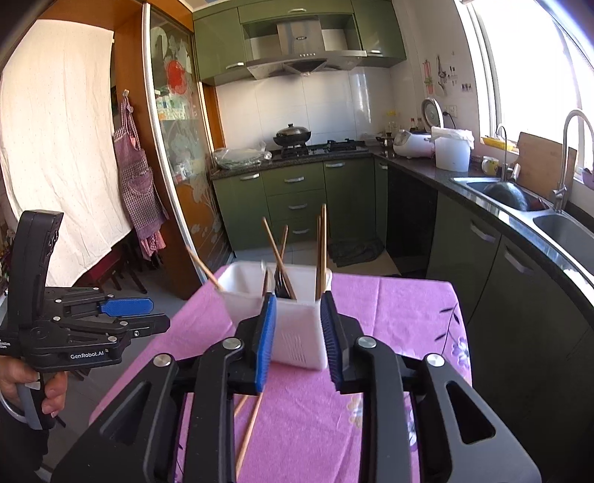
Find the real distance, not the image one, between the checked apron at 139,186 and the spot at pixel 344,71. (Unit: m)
1.99 m

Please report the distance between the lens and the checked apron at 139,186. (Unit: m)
1.06 m

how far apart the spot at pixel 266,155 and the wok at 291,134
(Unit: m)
0.27 m

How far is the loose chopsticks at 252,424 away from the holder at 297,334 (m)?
0.15 m

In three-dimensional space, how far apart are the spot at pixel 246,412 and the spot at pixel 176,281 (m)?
1.49 m

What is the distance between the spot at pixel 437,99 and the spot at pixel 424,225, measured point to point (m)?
1.11 m

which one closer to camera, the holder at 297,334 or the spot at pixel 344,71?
The holder at 297,334

